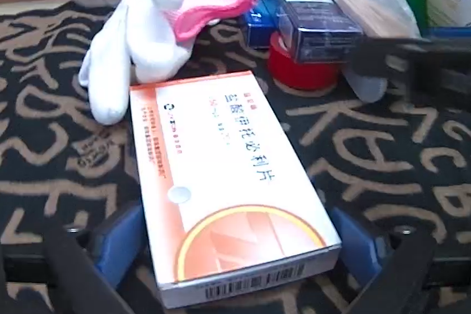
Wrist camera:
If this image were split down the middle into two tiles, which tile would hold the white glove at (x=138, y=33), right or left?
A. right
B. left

B

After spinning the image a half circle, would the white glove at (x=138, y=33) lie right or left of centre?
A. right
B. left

A

